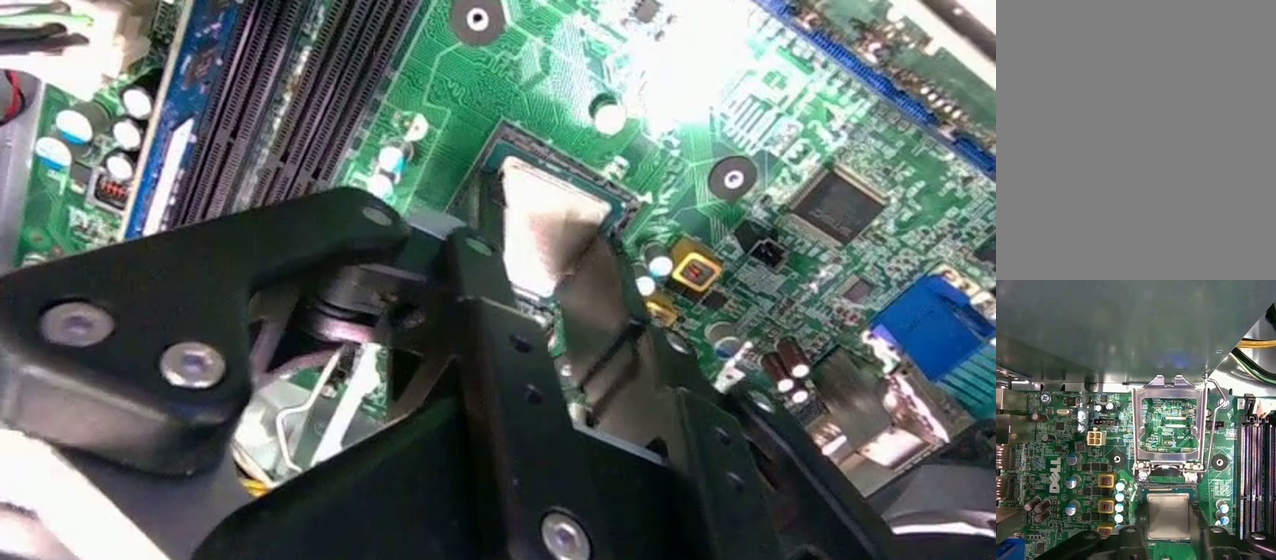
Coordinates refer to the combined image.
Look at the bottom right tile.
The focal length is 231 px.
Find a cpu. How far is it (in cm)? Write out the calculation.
Location: (1169, 516)
Edges: (1168, 492), (1168, 539)
Span in the image = 539 - 492 = 47 px
True span ~ 3.4 cm
Depth = focal length * true span / span in the image = 231 * 3.4 / 47 = 16.7 cm
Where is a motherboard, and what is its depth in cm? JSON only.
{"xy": [1228, 484], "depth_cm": 17.0}
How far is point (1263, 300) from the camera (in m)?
0.064
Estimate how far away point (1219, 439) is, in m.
0.172
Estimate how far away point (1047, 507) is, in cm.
16.8
